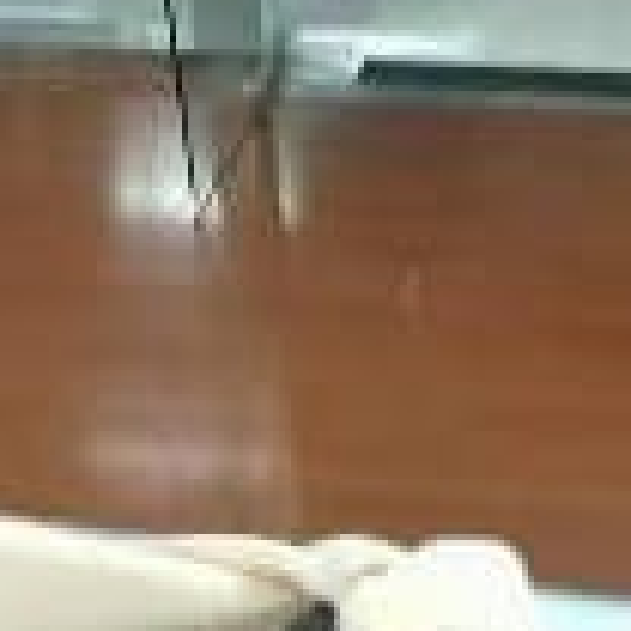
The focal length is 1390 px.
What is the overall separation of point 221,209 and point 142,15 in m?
0.414

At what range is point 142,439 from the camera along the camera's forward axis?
1.081 m

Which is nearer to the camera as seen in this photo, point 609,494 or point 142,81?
point 609,494

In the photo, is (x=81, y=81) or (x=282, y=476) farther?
(x=81, y=81)

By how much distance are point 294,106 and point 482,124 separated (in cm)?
20.3

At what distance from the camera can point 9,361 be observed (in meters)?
1.171

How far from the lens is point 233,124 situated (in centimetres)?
145.4

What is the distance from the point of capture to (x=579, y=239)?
1.253 m

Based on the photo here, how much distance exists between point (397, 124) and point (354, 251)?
0.733ft

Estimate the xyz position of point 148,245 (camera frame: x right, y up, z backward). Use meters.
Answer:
(-0.155, 0.065, -1.297)

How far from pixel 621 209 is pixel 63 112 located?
1.993 ft

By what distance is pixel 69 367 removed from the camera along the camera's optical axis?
3.806 feet

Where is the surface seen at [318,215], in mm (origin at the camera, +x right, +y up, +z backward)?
(3, 94, -1314)

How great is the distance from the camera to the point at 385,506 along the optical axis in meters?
1.007

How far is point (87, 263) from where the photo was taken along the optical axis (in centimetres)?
128.0

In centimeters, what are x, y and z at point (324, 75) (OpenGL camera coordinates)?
(1.0, 26.2, -152.7)

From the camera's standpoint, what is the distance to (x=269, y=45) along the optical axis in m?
1.594

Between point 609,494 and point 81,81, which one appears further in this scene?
point 81,81

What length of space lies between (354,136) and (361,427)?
0.440 metres

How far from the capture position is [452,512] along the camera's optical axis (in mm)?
998

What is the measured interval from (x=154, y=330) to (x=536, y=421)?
34.1 centimetres
